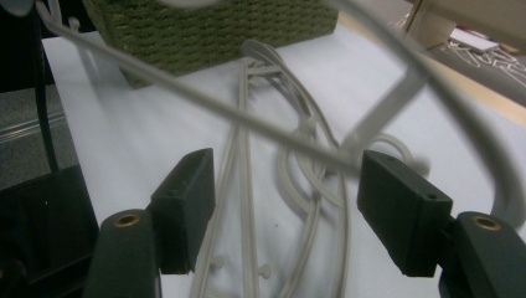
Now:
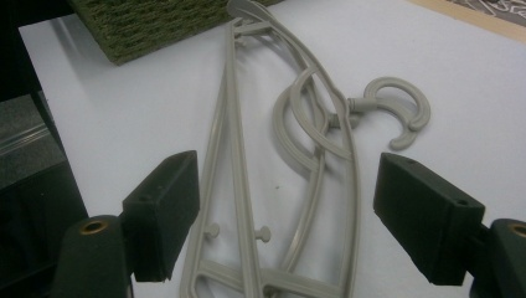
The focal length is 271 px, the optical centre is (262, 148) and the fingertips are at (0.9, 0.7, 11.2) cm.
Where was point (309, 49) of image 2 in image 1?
[313, 96]
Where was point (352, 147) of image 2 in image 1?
[346, 195]
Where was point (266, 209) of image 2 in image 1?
[265, 245]
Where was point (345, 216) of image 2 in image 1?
[335, 258]
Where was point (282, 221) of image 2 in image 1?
[279, 259]
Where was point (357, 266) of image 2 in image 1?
out of view
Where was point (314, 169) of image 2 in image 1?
[311, 212]
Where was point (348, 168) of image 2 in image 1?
[341, 215]
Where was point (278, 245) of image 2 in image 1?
[275, 281]
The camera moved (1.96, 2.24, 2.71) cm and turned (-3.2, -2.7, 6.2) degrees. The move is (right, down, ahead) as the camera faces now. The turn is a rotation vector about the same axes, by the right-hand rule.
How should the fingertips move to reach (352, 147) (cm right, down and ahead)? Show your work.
Match in image 1: (346, 195)
Lens distortion: small
Without the rotation = (346, 195) rotated by (3.2, 2.7, -6.2) degrees = (363, 170)
Shift in y = 170 - 147 = 23 px
Pixels from centre = 170 - 148 = 22 px
Depth = (focal length * move down - pixels from centre * move ahead) / shift = (271 * 2.24 - 22 * 2.71) / 23 = (607.04 - 59.62) / 23 = 547.42 / 23 = 23.8 cm
Right of the camera = (x - centre x) * depth / focal length = (352 - 262) * 23.8 / 271 = 7.9 cm
Down from the camera = (y - centre y) * depth / focal length = (147 - 148) * 23.8 / 271 = -0.1 cm
Offset = (right, down, depth) - fingertips = (7.9, -0.1, 23.8) - (0.9, 0.7, 11.2) = (7.0, -0.8, 12.6) cm
Would closing now pinch that exact spot? no
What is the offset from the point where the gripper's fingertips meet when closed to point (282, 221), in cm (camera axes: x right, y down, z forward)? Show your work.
Match in image 1: (279, 259)
Lens distortion: small
Without the rotation = (279, 259) rotated by (3.2, 2.7, -6.2) degrees = (302, 239)
Shift in x = 302 - 282 = 20 px
Pixels from centre = 302 - 262 = 40 px
Depth = (focal length * move right - pixels from centre * move ahead) / shift = (271 * 1.96 - 40 * 2.71) / 20 = (531.16 - 108.4) / 20 = 422.76 / 20 = 21.1 cm
Right of the camera = (x - centre x) * depth / focal length = (282 - 262) * 21.1 / 271 = 1.6 cm
Down from the camera = (y - centre y) * depth / focal length = (221 - 148) * 21.1 / 271 = 5.7 cm
Offset = (right, down, depth) - fingertips = (1.6, 5.7, 21.1) - (0.9, 0.7, 11.2) = (0.7, 5.0, 9.9) cm
Would closing now pinch that exact spot? no
